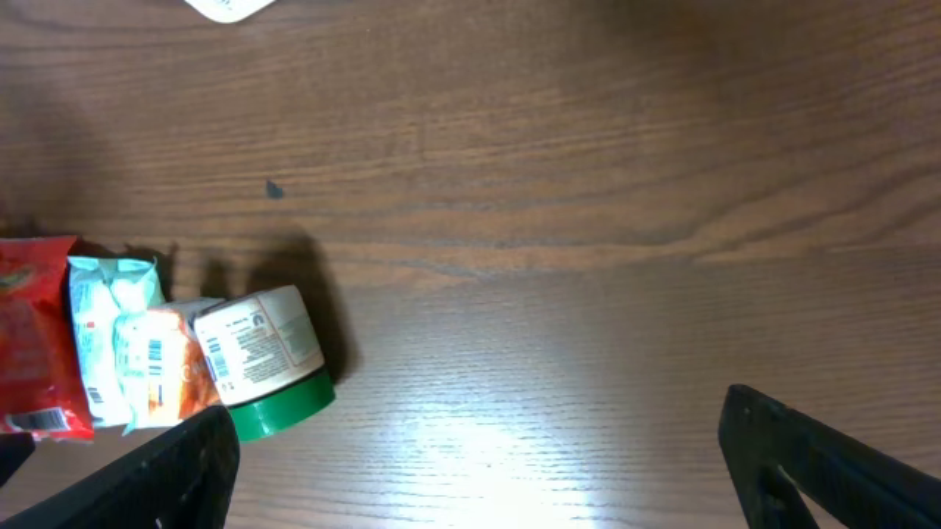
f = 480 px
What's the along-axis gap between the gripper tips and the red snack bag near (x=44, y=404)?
~0.200 m
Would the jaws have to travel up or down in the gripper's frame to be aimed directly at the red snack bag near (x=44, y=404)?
Down
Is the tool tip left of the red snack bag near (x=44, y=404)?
No
